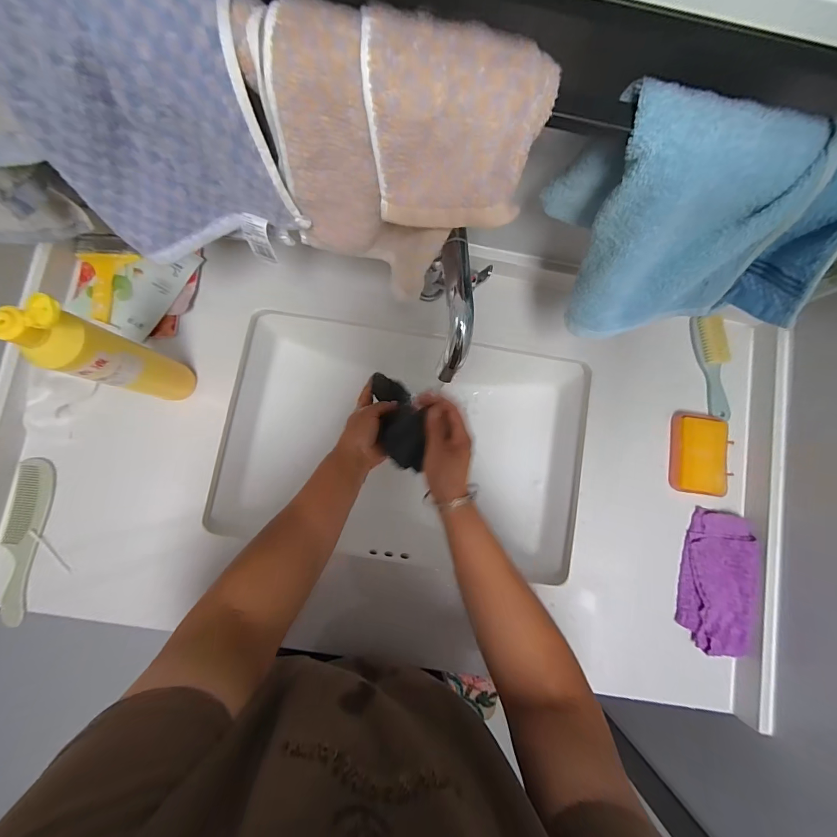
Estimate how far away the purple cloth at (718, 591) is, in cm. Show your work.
Edge pixels: (726, 512), (713, 656)
Physical size across the view ≈ 20.3 cm
Size in pixels = √((726 − 713)² + (656 − 512)²) = 145 px
Focal length ≈ 360 px
Distance from the camera = focal length × physical size ÷ size in pixels = 360 × 20.3 ÷ 145 = 50.4 cm
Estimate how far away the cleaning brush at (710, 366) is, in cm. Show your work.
Edge pixels: (704, 316), (726, 421)
Physical size across the view ≈ 16.2 cm
Size in pixels = √((726 − 704)² + (421 − 316)²) = 107 px
Distance from the camera = focal length × physical size ÷ size in pixels = 360 × 16.2 ÷ 107 = 54.5 cm
